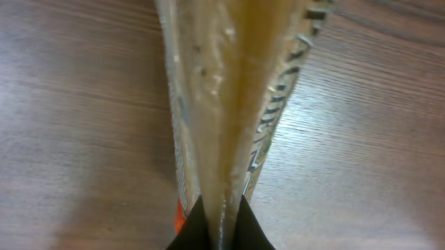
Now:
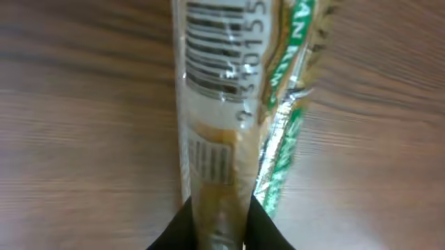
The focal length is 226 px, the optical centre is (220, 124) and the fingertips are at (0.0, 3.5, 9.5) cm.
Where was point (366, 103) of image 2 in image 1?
[402, 18]
